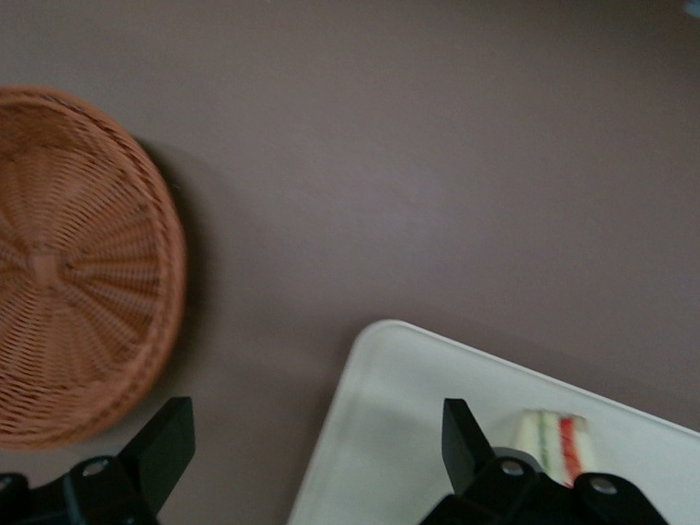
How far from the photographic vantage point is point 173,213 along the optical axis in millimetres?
319

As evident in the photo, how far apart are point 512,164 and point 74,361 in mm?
417

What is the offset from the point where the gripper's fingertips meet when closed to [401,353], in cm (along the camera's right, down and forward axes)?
(5.3, 1.9, 18.9)

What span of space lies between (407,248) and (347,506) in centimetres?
22.5

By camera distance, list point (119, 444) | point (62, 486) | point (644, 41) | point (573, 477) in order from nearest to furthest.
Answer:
point (62, 486) < point (573, 477) < point (644, 41) < point (119, 444)

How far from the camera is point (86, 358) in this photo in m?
0.377

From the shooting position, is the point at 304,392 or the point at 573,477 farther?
the point at 304,392

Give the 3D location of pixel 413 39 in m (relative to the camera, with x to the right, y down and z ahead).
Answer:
(0.051, -0.192, 0.354)

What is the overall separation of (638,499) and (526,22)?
1.197 ft

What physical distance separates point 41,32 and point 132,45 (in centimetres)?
8.8

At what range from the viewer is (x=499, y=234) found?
34.9cm

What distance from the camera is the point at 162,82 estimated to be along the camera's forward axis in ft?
1.237

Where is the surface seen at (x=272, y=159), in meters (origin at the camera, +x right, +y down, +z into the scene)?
(-0.070, -0.095, 0.368)

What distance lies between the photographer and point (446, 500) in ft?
0.283

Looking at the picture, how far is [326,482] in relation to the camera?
36.0 cm

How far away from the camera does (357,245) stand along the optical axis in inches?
14.22

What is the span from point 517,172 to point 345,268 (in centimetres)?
16.3

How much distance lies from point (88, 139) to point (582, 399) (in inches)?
17.94

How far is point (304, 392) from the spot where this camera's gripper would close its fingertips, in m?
0.212

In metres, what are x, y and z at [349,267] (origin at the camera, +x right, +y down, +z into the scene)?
(-0.003, -0.001, 0.362)

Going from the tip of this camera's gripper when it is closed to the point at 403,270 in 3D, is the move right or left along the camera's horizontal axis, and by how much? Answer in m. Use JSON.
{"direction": "right", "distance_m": 0.054}

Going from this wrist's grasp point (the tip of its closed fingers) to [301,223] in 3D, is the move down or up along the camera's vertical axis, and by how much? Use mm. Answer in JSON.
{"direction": "up", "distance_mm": 91}

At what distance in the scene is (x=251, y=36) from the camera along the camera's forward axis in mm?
370

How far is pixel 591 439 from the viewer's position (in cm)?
33.4

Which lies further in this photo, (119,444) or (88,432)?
(119,444)

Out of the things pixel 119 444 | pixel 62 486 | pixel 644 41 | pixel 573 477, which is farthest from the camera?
pixel 119 444
